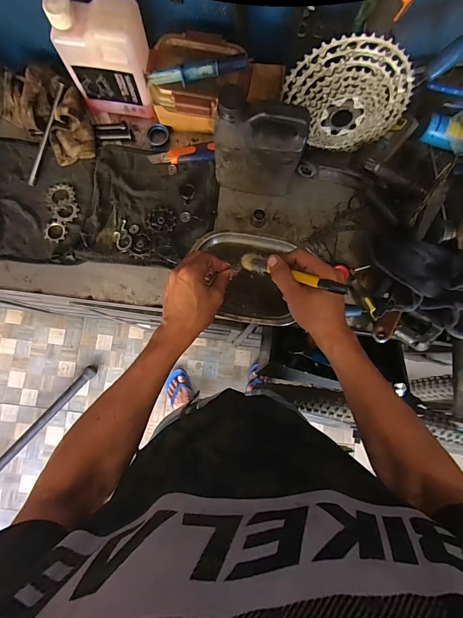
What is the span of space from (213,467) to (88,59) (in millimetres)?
578

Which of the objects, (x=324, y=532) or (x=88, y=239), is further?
(x=88, y=239)

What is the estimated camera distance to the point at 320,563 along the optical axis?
19.2 cm

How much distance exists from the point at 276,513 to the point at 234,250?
0.438 meters

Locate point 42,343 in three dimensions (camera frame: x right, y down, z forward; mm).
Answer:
(-785, 145, 1376)

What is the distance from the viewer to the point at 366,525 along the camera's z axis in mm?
228

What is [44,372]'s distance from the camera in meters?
1.361

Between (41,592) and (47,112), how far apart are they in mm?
660

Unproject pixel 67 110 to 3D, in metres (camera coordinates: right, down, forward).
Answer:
(-0.267, -0.324, 0.540)

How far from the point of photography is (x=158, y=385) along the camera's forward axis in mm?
417

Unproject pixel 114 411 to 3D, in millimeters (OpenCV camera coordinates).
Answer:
(-136, 118, 385)

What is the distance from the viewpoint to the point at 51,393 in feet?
4.408

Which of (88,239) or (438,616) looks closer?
(438,616)

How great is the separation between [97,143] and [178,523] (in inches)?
23.70

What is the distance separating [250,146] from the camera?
0.464m

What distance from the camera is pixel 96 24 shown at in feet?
1.446

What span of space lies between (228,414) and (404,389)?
428mm

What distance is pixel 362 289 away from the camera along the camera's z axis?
589 millimetres

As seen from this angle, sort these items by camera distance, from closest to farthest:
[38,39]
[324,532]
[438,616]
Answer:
1. [438,616]
2. [324,532]
3. [38,39]

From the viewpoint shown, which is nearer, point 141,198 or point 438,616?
point 438,616

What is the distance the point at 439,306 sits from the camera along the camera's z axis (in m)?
0.532

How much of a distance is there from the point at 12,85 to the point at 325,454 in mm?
711

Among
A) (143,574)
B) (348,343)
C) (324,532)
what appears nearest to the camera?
(143,574)
